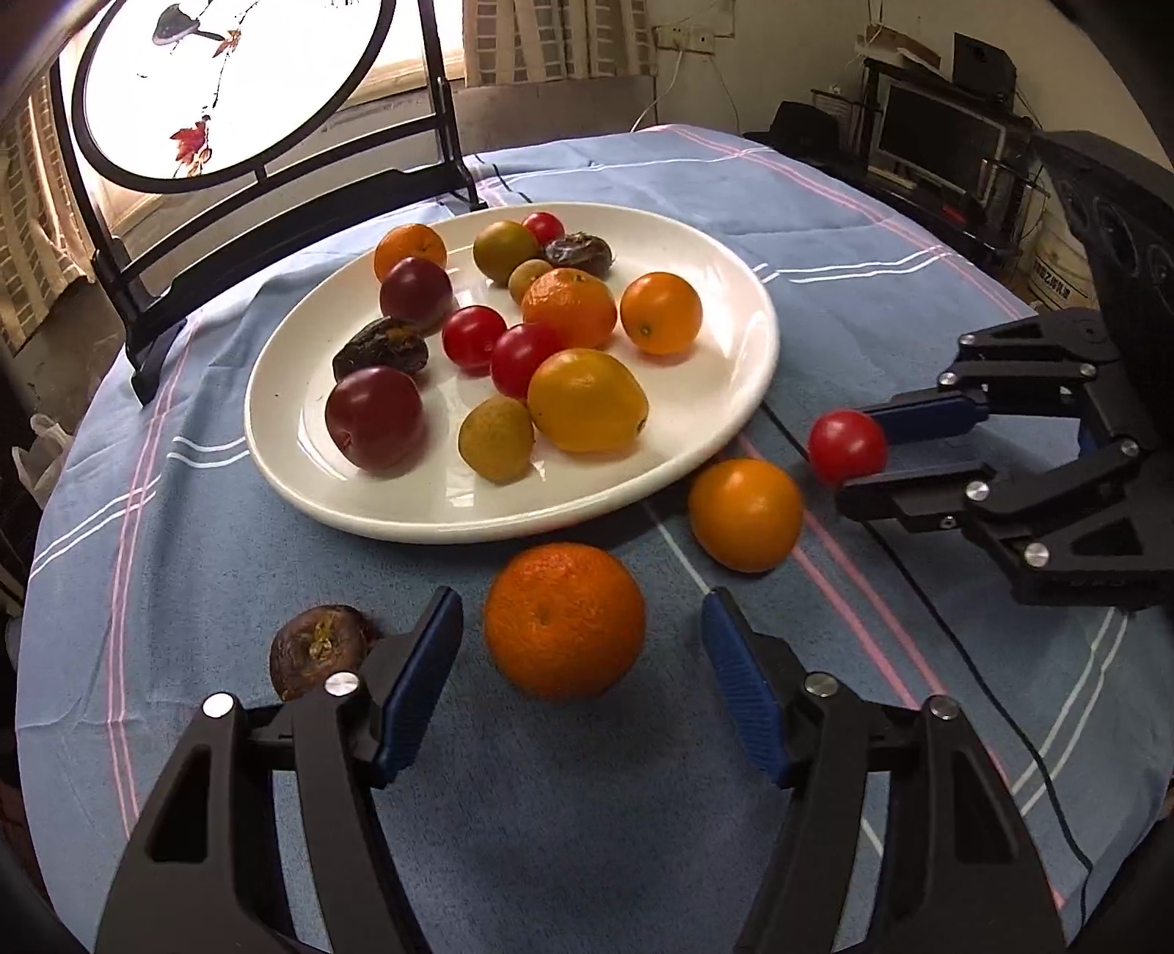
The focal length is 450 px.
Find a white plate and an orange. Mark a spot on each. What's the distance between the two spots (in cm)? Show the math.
White plate: at (703, 395), depth ≈ 17.8 cm
Orange: at (564, 610), depth ≈ 10.7 cm
Difference in the image plane ≈ 8.6 cm
Depth difference = 17.8 - 10.7 = 7.1 cm
Straight-line distance = √(difference in the image plane² + depth difference²) = √(8.6² + 7.1²) = 11.2 cm
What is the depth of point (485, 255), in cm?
23.0
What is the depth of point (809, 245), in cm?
29.6
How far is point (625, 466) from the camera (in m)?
0.159
